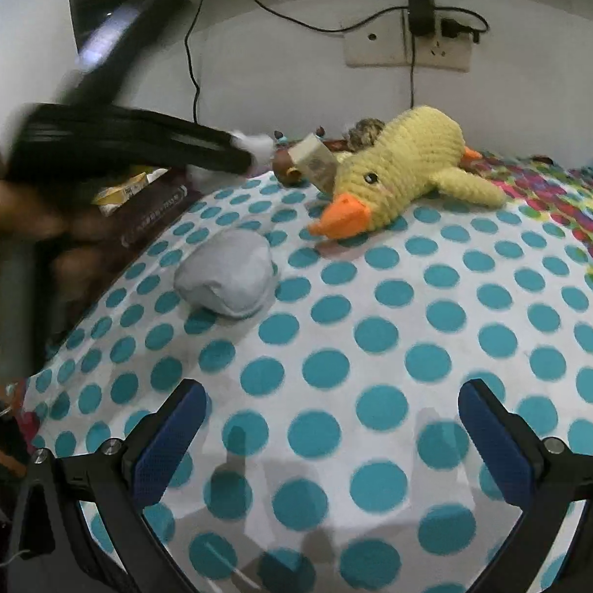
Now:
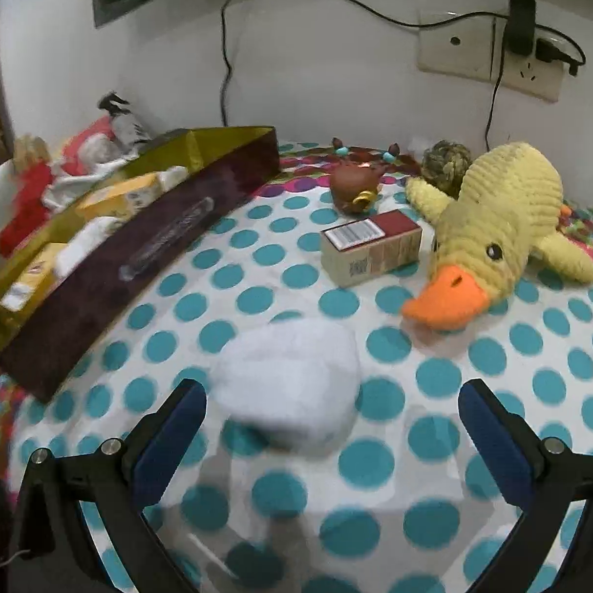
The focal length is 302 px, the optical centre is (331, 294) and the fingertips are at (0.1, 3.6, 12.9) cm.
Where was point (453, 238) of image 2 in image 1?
[341, 176]
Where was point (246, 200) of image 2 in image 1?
[215, 189]
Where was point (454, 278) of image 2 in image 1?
[341, 200]
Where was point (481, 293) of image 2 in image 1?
[363, 208]
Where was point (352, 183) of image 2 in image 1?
[287, 161]
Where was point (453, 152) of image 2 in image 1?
[368, 125]
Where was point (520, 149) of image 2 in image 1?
[416, 110]
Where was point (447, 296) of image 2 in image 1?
[336, 212]
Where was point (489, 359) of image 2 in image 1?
[383, 258]
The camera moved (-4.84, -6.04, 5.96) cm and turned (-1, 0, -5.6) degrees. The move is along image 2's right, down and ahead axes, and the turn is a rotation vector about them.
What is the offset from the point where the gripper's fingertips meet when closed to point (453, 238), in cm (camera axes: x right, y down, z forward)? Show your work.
In image 1: (341, 176)
Lens distortion: small
Without the rotation = (341, 176) rotated by (1, 0, 5.6) degrees = (353, 171)
Parallax in x = 353 − 453 = -100 px
Pixels from centre = 353 − 331 = 22 px
Depth = (focal length × move right − pixels from centre × move ahead) / parallax = (302 × (-4.84) − 22 × 5.96) / (-100) = (-1461.68 − 131.12) / (-100) = -1592.8 / (-100) = 15.9 cm
Right of the camera ≈ 6.9 cm
Down from the camera ≈ -3.2 cm
From the fingertips = (right, down, depth) − fingertips = (6.9, -3.2, 15.9) − (0.1, 3.6, 12.9) = (6.8, -6.8, 3.0) cm
If I closed now, would that point be between the fingertips? no
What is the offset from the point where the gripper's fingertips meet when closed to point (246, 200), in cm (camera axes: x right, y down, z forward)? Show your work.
In image 1: (215, 189)
Lens distortion: too large to triangulate
Depth by eye ≈ 27.9 cm
Right of the camera ≈ -8.4 cm
Down from the camera ≈ -9.3 cm
From the fingertips = (right, down, depth) − fingertips = (-8.4, -9.3, 27.9) − (0.1, 3.6, 12.9) = (-8.5, -12.9, 15.0) cm
If I closed now, would that point be between the fingertips? no
